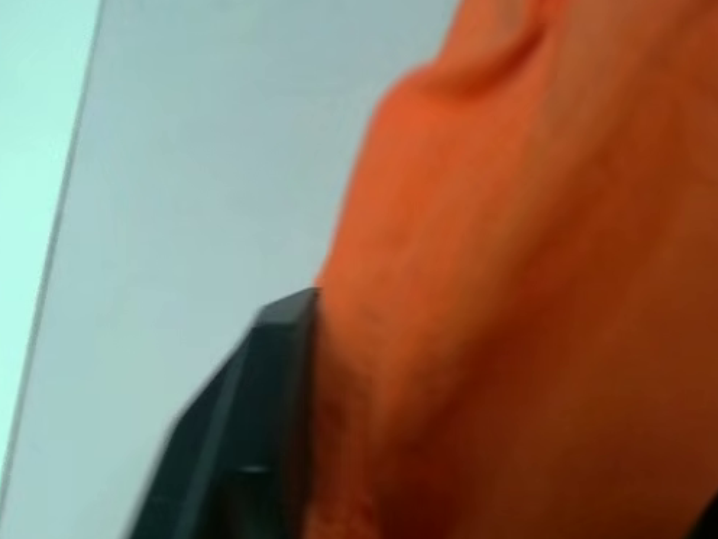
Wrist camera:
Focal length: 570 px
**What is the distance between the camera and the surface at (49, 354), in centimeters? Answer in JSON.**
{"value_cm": 24.1}

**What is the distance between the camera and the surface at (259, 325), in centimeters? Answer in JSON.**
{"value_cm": 7.4}

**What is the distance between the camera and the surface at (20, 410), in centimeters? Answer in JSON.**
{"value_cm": 23.5}

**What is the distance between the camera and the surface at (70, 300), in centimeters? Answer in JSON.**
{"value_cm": 24.9}

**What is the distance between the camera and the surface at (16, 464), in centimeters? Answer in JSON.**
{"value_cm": 22.6}

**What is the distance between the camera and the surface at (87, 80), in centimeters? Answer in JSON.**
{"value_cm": 30.8}

